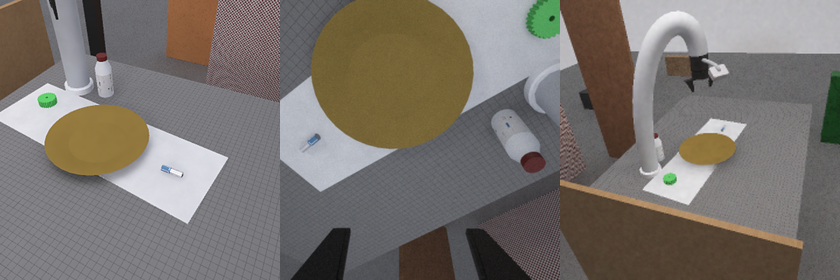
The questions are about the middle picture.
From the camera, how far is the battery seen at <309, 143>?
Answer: 0.483 meters
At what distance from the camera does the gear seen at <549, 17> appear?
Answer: 0.343 meters
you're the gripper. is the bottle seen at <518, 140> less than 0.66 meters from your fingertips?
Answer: yes
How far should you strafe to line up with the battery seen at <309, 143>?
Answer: 0.169 meters left
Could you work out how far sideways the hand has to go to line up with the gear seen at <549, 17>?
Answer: 0.209 meters right
